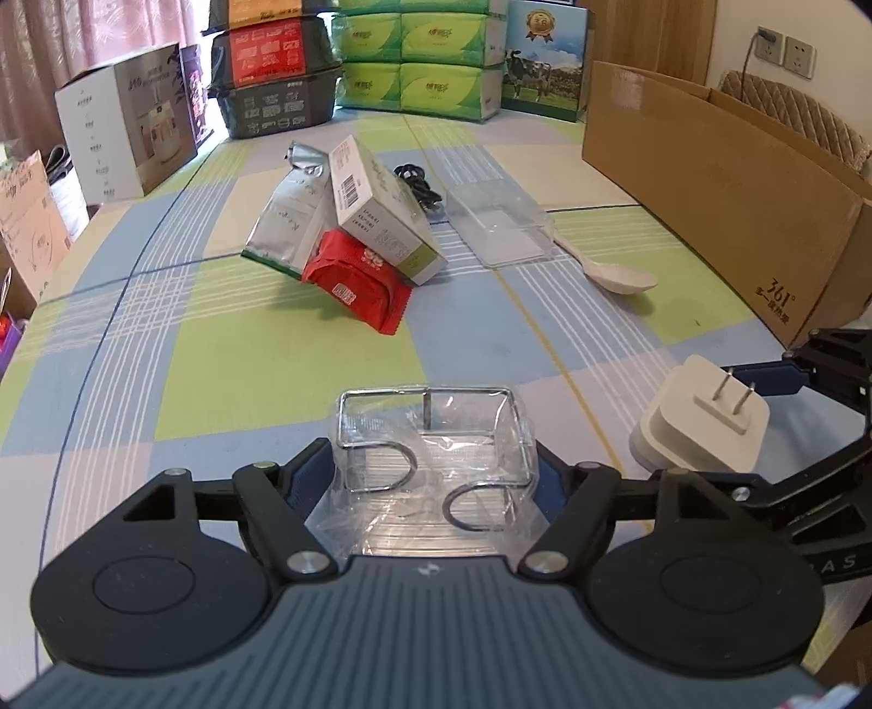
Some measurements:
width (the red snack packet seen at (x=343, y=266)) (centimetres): 3.4
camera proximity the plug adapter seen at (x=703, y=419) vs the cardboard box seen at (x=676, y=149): plug adapter
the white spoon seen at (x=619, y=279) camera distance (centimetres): 24.7
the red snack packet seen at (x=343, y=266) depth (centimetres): 21.6
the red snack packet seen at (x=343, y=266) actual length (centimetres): 6.2
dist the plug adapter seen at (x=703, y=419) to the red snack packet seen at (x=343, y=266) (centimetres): 19.6
